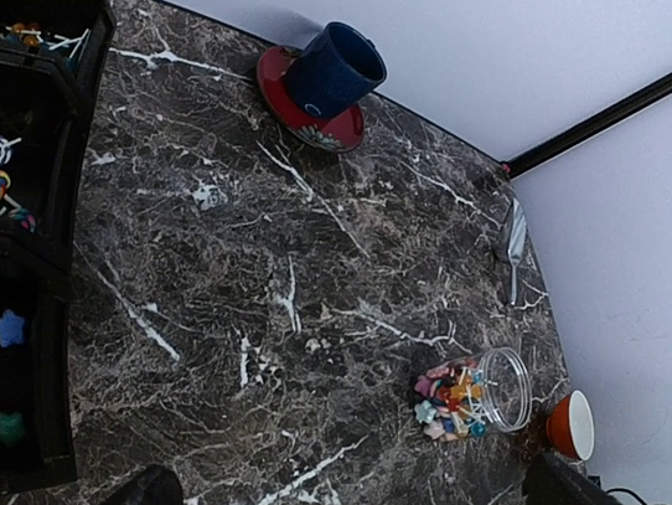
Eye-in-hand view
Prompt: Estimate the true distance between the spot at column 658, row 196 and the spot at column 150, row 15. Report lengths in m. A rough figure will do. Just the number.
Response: 0.92

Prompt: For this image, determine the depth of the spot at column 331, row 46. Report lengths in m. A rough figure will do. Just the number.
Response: 0.40

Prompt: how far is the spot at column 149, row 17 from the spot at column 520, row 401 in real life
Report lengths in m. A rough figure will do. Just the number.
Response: 0.56

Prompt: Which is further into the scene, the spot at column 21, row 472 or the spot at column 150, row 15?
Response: spot at column 150, row 15

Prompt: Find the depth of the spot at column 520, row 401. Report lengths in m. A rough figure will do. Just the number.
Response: 0.39

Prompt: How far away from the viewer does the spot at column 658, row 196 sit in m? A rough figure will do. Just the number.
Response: 0.69

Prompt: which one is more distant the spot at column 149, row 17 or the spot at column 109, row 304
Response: spot at column 149, row 17

